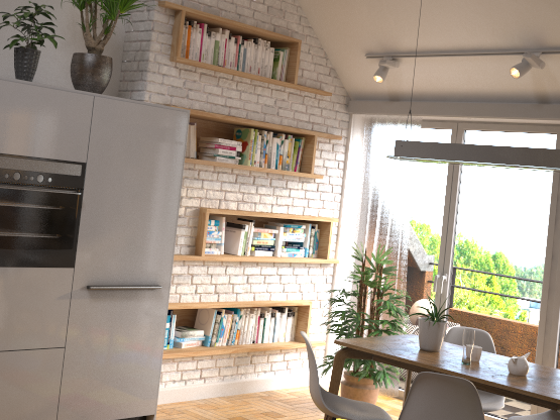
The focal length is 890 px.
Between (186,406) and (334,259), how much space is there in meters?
1.89

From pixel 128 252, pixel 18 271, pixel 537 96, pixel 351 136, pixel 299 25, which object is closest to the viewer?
pixel 18 271

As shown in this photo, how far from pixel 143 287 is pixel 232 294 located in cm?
144

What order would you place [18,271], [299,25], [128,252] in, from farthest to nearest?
[299,25]
[128,252]
[18,271]

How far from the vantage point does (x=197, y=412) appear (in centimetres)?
618

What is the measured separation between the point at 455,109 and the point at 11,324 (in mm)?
3721

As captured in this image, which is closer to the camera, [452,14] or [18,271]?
[18,271]

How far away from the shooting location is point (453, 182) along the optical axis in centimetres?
718

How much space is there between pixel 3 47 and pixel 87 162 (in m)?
1.03

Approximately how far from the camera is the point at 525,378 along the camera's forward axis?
4.79 m

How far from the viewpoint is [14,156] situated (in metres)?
4.65

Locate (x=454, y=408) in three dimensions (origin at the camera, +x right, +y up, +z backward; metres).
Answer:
(0.80, -0.91, -4.29)

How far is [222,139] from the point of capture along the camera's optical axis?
6513 millimetres

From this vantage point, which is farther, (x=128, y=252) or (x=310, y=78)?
(x=310, y=78)

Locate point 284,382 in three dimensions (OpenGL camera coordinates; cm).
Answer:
(2, -135, -723)

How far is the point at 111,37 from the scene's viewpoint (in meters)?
6.00

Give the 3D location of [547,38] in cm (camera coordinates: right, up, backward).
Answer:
(176, 113, -600)

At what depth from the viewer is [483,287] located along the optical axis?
7.01 metres

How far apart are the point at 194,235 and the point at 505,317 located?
2.40 meters

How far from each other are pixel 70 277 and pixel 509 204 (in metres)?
3.48

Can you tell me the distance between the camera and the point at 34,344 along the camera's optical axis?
4881 millimetres

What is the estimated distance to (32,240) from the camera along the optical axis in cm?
480

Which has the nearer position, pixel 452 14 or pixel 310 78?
pixel 452 14
